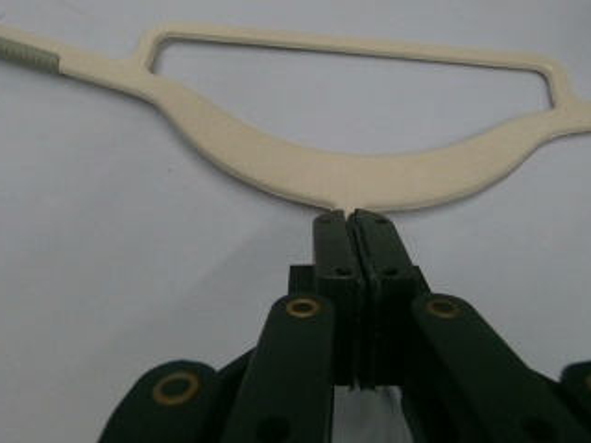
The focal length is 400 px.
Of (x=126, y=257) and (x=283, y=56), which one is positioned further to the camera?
(x=283, y=56)

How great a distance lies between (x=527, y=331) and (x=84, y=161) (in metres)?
0.144

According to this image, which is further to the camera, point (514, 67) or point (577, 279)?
point (514, 67)

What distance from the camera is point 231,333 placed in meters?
0.109

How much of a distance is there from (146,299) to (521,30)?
0.556 ft

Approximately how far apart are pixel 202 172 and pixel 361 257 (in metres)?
0.066

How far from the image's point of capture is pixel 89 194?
0.126 metres

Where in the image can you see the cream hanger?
(351, 176)

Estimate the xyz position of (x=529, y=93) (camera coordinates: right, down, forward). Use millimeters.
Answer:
(85, -47, 142)

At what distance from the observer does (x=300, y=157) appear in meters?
0.112

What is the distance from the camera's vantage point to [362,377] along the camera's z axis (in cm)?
8.0

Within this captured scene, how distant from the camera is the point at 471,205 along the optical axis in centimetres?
11.8

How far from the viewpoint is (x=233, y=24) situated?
15.7 cm

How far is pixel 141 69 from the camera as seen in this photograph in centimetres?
14.2

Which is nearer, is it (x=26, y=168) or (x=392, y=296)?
(x=392, y=296)

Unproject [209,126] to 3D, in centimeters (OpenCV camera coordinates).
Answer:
(-2.7, -3.0, 12.6)

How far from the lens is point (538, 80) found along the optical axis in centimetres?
14.5
